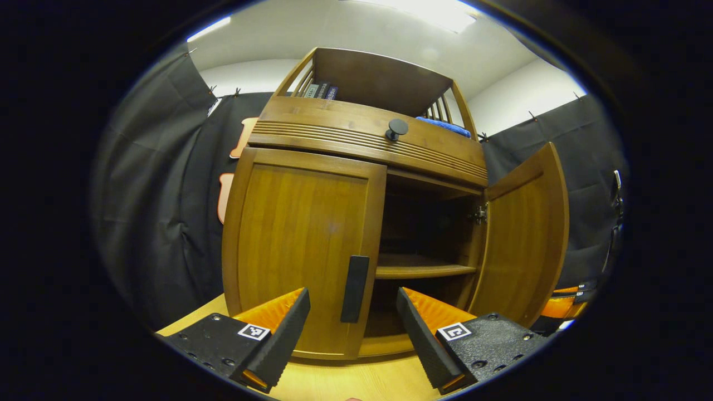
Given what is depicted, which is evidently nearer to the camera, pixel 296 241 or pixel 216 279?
pixel 296 241

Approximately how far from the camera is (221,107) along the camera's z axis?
727mm

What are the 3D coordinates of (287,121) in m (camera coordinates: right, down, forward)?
(-0.127, -0.176, 0.286)

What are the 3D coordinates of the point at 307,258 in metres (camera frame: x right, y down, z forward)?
(-0.077, 0.099, 0.265)

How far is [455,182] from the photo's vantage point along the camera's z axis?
35.0 centimetres

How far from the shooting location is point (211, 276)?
61.6cm

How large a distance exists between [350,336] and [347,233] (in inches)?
9.88

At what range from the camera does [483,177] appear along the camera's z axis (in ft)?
1.18

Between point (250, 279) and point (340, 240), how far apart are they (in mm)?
177

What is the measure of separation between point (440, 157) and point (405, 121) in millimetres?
116

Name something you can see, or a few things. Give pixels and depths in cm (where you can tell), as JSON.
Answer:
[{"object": "inner shelf", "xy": [423, 272], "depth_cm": 33.8}, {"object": "pale wood table", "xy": [356, 378]}]

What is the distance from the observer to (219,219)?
672 mm

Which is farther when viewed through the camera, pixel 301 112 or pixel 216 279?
pixel 216 279

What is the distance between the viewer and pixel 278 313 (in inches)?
3.61

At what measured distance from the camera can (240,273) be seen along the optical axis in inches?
9.33

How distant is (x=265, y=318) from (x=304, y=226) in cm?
19.3

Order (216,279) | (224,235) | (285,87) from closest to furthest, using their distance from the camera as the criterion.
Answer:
(224,235), (285,87), (216,279)

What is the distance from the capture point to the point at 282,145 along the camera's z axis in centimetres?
27.4
